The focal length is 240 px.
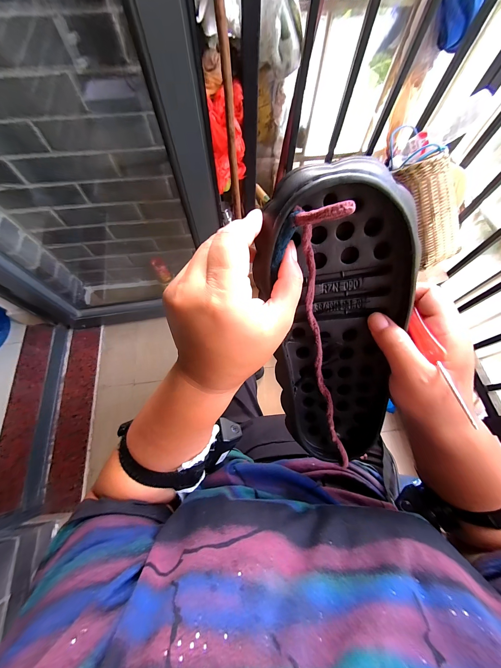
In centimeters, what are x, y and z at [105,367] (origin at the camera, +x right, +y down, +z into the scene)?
(-62.7, 14.5, 103.3)

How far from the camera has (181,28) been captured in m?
0.334

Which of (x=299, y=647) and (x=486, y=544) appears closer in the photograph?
(x=299, y=647)

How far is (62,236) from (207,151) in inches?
24.94

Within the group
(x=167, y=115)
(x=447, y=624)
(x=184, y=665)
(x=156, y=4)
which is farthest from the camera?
(x=167, y=115)

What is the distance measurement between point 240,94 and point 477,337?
4.156 feet

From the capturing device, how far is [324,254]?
175 mm

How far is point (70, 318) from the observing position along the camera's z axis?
1.011 meters

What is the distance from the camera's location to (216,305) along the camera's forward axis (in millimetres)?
128

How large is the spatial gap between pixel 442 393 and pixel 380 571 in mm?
134

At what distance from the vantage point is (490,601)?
0.574 feet

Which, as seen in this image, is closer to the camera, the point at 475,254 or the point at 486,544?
the point at 486,544

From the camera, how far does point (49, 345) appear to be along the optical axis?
1039 millimetres

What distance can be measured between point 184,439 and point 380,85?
3.769 feet

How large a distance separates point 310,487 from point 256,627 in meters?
0.141

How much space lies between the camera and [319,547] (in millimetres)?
187

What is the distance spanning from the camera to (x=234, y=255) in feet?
0.438

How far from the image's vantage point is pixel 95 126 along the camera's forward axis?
1234 millimetres

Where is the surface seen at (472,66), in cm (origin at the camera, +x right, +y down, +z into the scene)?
(67.2, -80.8, 72.0)

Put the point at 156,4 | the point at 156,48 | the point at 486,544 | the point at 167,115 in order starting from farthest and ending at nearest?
the point at 167,115, the point at 156,48, the point at 156,4, the point at 486,544

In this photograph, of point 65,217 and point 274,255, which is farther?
point 65,217

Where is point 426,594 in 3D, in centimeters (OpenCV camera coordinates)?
(12.0, 17.8, 16.3)

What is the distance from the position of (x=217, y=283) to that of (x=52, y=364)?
48.01 inches
